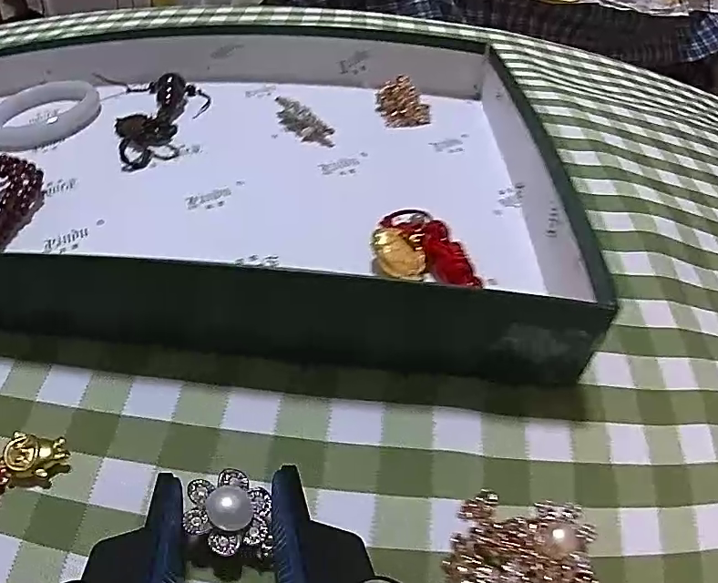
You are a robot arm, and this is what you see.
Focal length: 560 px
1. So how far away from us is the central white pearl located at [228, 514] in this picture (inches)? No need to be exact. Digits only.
5
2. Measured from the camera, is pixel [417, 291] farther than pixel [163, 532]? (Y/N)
Y
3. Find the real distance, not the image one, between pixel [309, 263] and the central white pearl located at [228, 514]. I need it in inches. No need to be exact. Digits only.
4
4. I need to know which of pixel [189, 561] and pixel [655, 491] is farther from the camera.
pixel [655, 491]
